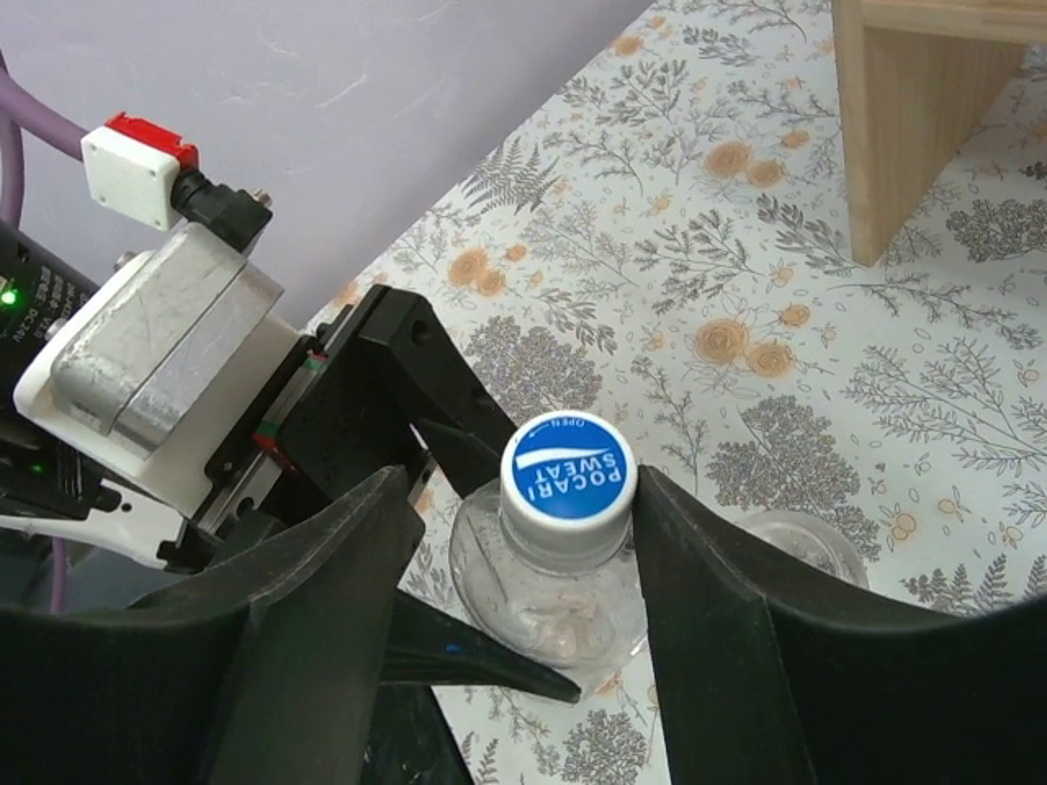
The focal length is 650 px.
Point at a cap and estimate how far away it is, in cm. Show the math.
Position in the image: (568, 465)
Edges: (569, 411), (569, 569)
Span in pixels = 569 - 411 = 158 px
Real span ≈ 3.6 cm
Distance from the camera = focal length * real span / span in pixels = 650 * 3.6 / 158 = 14.8 cm
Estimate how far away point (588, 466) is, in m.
0.139
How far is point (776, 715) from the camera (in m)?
0.064
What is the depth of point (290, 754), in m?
0.078
